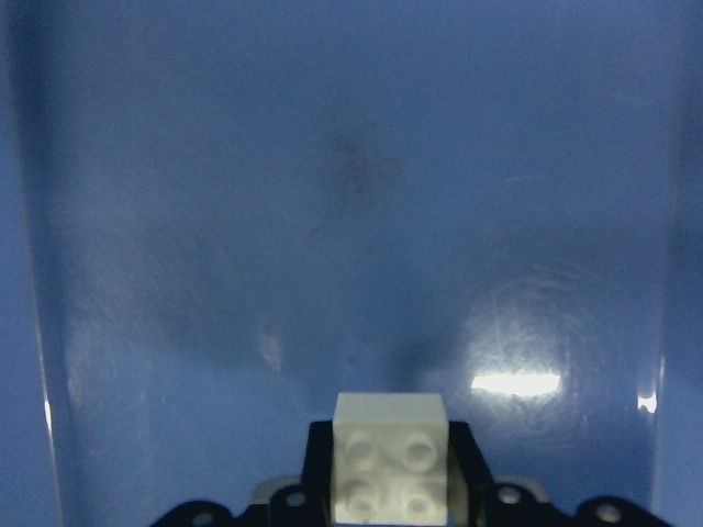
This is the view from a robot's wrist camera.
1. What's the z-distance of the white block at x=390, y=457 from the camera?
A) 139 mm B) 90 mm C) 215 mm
A) 139 mm
